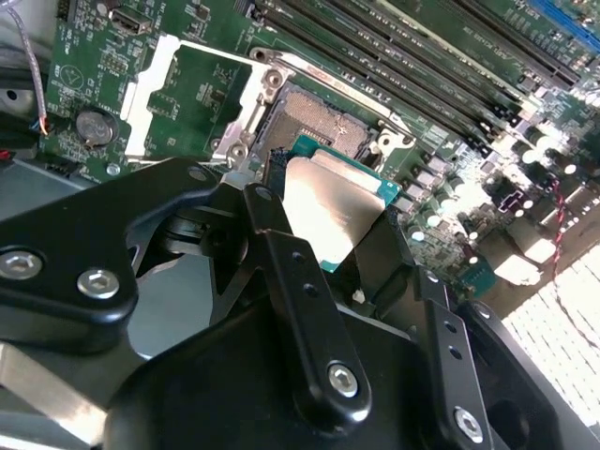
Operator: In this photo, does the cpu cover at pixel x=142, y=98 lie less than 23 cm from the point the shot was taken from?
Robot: yes
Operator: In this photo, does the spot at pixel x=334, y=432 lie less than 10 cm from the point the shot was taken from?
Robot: yes
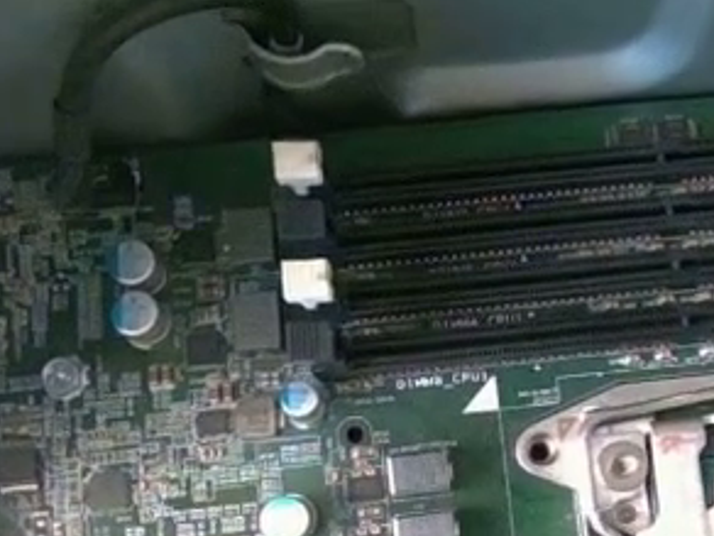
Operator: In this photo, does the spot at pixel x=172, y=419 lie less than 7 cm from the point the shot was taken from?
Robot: no
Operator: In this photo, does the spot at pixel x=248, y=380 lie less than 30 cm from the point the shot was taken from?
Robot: yes
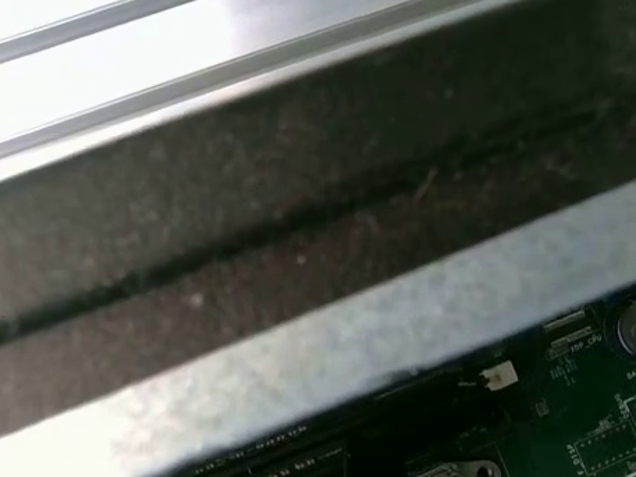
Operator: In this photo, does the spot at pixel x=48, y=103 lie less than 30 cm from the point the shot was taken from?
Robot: yes
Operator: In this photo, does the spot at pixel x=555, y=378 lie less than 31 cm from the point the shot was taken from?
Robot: yes
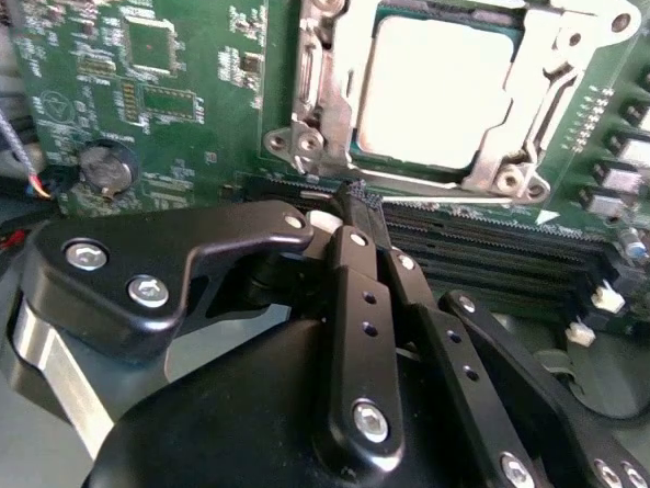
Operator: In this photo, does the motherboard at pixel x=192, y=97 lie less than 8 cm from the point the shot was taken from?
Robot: no
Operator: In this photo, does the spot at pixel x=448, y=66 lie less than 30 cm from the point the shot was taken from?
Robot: yes
